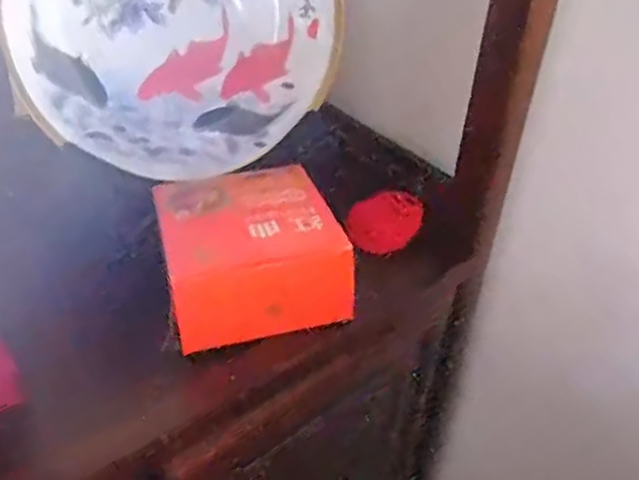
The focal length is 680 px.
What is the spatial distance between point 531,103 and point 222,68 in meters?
0.238

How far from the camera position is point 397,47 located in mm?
554

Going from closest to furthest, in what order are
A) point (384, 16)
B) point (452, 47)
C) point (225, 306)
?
point (225, 306)
point (452, 47)
point (384, 16)

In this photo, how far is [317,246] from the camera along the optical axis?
459 millimetres

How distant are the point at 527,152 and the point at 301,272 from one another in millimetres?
186

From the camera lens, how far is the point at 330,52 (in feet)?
1.799

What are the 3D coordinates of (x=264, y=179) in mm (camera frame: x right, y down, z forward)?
(-43, -47, 526)

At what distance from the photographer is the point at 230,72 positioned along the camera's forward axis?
542mm

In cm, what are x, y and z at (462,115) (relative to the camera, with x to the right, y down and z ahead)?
(10.6, -9.3, 50.4)

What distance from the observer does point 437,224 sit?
558mm

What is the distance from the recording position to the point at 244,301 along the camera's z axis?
448 mm

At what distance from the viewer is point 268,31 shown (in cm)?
53.1

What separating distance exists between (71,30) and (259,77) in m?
0.145

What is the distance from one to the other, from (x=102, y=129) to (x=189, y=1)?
0.118m

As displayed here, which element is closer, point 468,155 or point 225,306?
point 225,306

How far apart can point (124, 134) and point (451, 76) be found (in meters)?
0.254

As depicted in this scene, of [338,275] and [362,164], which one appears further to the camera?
[362,164]

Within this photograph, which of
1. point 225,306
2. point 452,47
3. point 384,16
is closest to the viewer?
point 225,306

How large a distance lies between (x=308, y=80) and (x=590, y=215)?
24.3 centimetres

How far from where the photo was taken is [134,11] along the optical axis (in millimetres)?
503

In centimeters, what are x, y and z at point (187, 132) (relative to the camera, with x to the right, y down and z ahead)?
(-10.6, -8.7, 54.6)

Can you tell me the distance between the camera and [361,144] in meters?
0.563
